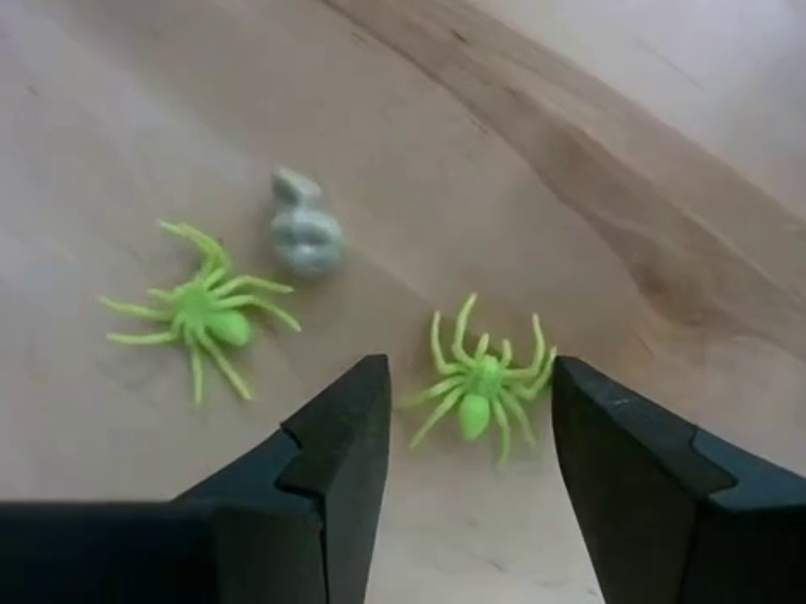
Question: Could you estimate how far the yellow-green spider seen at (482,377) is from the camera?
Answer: 109 mm

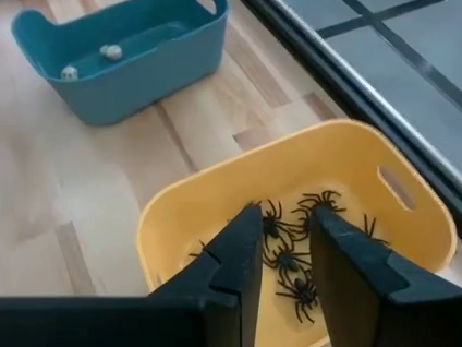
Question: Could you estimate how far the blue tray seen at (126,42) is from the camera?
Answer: 335 mm

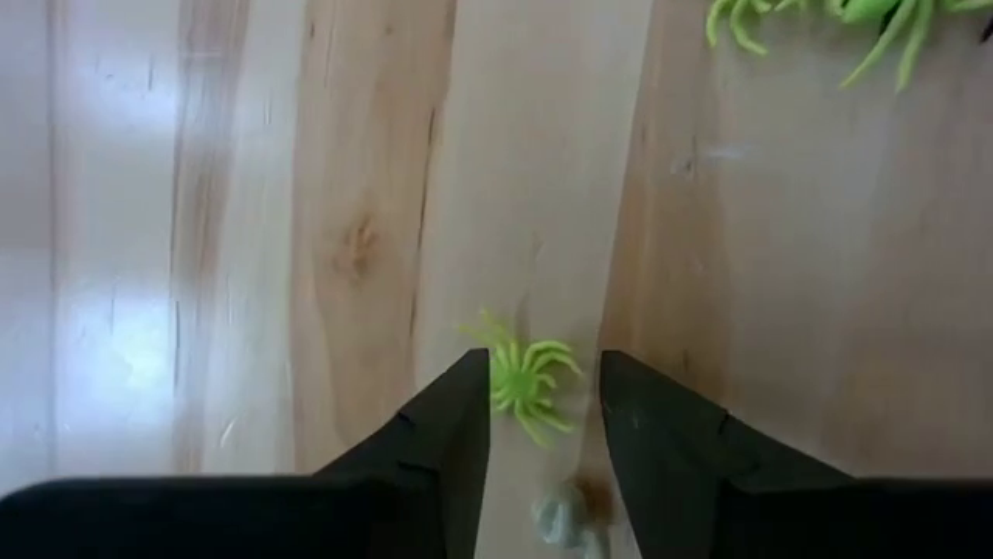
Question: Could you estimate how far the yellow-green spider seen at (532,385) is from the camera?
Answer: 116 mm

